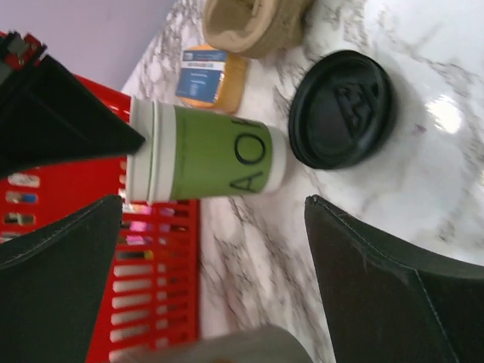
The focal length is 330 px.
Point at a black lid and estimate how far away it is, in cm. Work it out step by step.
Location: (342, 114)
Endpoints: (308, 165), (374, 61)
Size in pixels = √((374 - 308)² + (165 - 61)²) = 123 px
Actual size ≈ 9.0 cm
Distance = focal length · actual size / size in pixels = 330 · 9.0 / 123 = 24.1 cm
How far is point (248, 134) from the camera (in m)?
0.277
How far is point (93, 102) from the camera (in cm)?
20.5
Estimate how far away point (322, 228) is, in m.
0.125
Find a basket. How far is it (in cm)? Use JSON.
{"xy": [150, 303], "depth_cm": 34.8}
